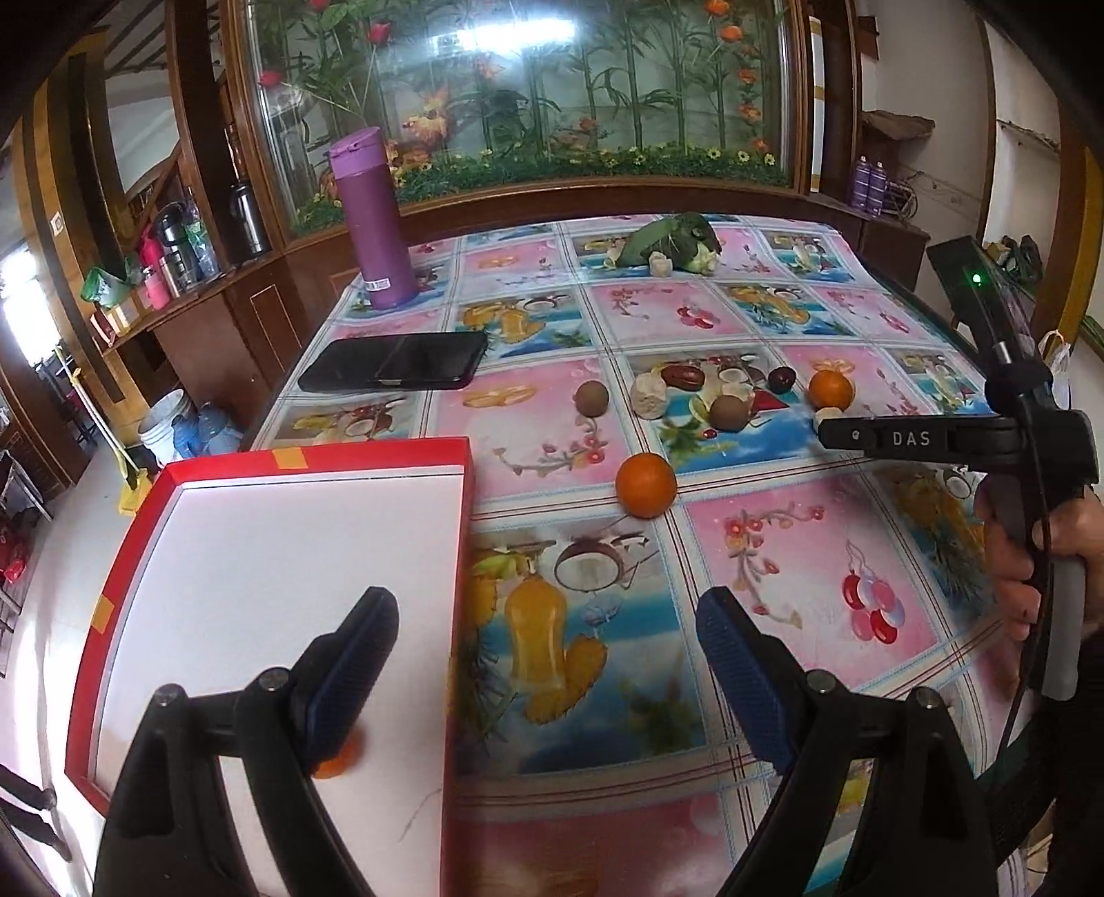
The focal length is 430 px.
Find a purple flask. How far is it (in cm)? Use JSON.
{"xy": [358, 156], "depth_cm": 31.9}
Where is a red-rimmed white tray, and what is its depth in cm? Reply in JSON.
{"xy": [247, 555], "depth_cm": 21.4}
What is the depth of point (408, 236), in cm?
111.4
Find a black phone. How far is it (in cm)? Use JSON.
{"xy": [400, 359], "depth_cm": 34.1}
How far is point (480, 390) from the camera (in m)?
0.317
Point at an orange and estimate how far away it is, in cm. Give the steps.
Location: (646, 484)
Opposite edges: (631, 456), (660, 514)
Span in the image = √((660 − 631)² + (514 − 456)²) = 65 px
Physical span ≈ 3.3 cm
Distance from the camera = focal length × physical span ÷ span in the image = 430 × 3.3 ÷ 65 = 21.8 cm
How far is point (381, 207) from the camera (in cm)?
37.8
